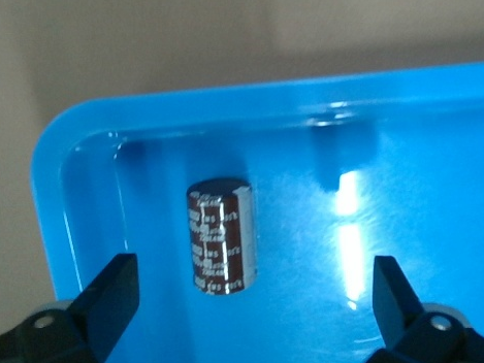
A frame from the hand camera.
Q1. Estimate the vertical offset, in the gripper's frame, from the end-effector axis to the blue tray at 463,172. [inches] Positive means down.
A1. -1.4

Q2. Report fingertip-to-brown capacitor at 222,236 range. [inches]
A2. 0.9

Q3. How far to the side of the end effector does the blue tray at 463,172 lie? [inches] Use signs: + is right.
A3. +4.0

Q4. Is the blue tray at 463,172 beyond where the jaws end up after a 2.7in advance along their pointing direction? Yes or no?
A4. no

